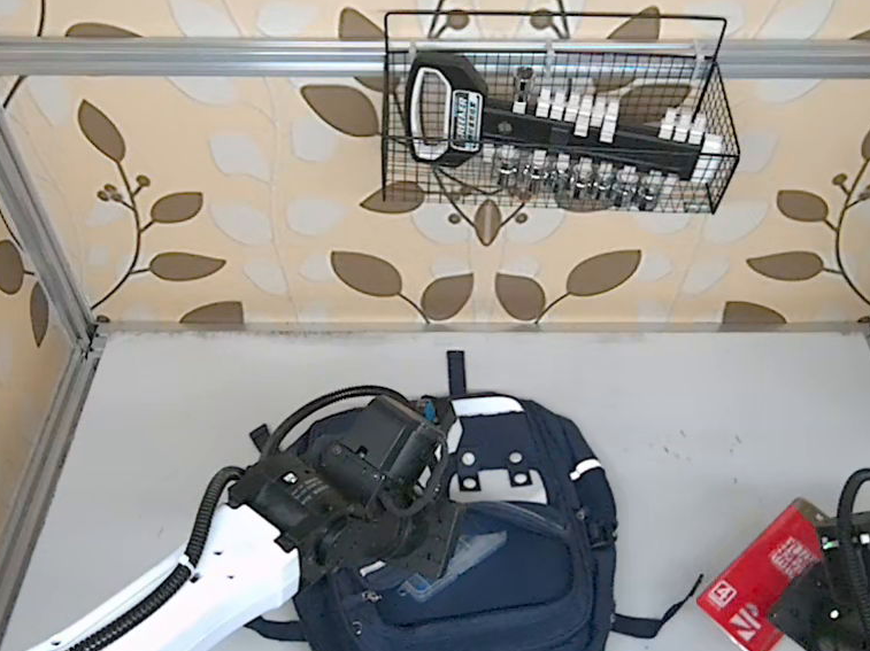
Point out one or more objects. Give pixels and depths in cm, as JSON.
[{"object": "black socket wrench set", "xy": [522, 131], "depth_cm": 86.5}]
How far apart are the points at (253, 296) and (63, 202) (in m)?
0.275
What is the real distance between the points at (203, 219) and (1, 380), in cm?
32.8
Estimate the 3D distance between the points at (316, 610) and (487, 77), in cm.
57.7
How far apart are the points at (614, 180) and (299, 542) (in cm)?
55.9
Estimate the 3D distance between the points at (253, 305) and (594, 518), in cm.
59.4
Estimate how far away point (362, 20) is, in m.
0.920
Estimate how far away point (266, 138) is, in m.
1.030
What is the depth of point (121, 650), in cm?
45.8
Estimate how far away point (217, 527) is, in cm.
52.9
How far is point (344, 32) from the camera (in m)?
0.936
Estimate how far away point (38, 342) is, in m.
1.172
